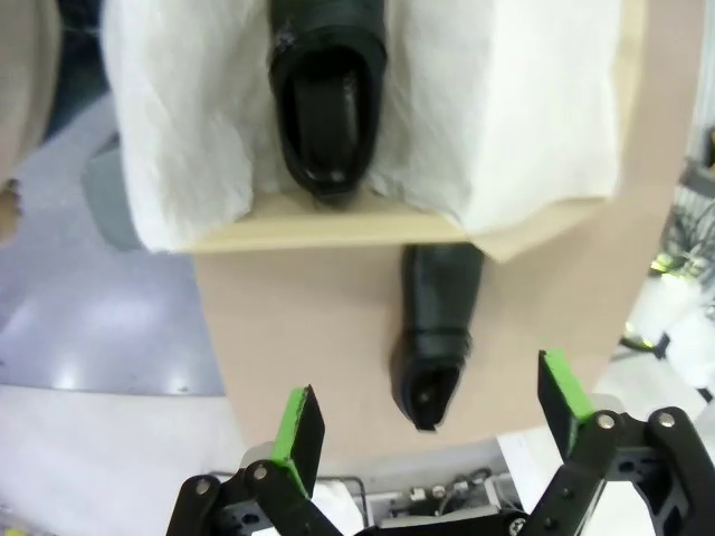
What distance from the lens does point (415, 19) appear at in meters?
0.259

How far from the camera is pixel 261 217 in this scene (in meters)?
0.286

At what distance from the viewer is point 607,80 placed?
0.319m

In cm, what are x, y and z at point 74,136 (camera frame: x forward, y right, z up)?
(105.5, -94.4, 45.8)

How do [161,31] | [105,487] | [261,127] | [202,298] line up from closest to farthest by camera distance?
1. [161,31]
2. [261,127]
3. [202,298]
4. [105,487]

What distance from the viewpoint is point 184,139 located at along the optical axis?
0.752 feet

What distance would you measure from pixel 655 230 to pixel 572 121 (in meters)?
0.263

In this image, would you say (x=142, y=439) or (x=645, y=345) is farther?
(x=142, y=439)

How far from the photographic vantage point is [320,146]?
0.279 meters

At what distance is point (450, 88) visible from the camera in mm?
246

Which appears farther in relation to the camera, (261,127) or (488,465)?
(488,465)

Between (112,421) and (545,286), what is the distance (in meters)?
2.166

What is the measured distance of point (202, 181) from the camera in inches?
9.98

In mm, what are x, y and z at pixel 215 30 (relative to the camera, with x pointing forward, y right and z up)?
(216, -92, 156)

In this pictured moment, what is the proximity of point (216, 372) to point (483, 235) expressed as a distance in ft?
5.357

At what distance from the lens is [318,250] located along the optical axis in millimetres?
405

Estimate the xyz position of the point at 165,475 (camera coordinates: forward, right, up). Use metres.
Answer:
(2.080, -1.184, -1.228)

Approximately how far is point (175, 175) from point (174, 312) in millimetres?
1397

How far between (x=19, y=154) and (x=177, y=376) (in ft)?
4.999

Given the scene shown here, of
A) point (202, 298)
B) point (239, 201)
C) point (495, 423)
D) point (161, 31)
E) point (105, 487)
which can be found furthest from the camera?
point (105, 487)

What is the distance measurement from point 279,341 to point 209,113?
287mm

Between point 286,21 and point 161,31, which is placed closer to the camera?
point 161,31

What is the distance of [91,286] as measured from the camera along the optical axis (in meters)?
1.365
